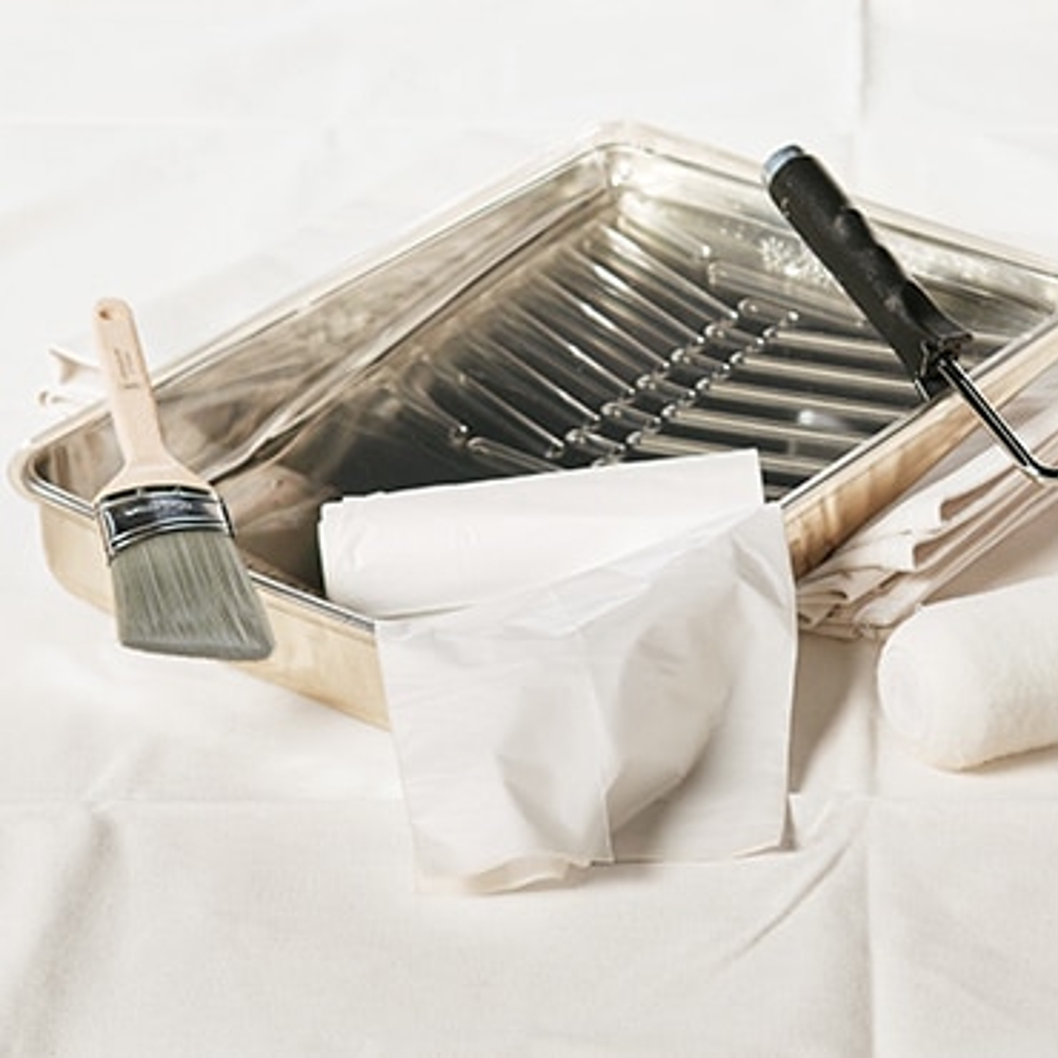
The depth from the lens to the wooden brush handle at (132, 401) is 1.9m.
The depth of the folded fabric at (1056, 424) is 2.0m.
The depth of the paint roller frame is 1.9m.
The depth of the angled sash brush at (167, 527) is 1.8m.
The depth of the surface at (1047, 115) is 2.4m.
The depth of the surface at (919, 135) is 2.4m.
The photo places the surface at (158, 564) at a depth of 1.8m.
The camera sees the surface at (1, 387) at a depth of 2.1m.
